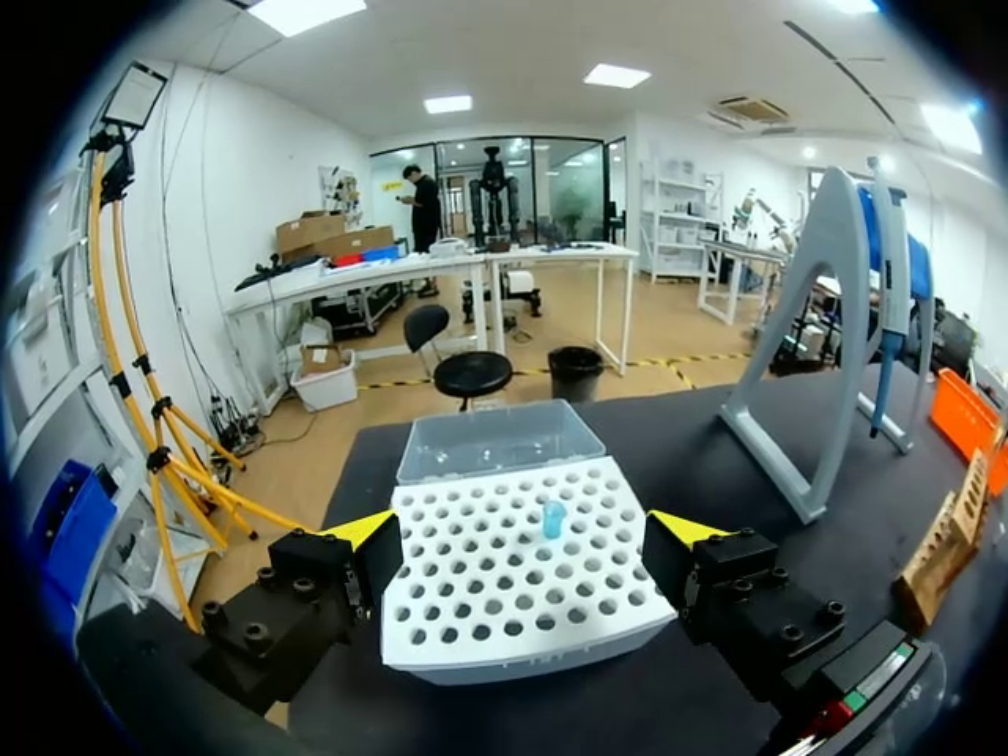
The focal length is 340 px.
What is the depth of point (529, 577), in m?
0.132
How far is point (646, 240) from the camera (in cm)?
404.6
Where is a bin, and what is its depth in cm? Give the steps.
Position in the image: (575, 386)
Edges: (552, 374), (599, 374)
Apparent size = 599 - 552 = 47 px
Actual size ≈ 21.6 cm
Distance from the camera = focal length × actual size / apparent size = 340 × 21.6 / 47 = 156.3 cm
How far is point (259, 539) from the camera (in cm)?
95.5
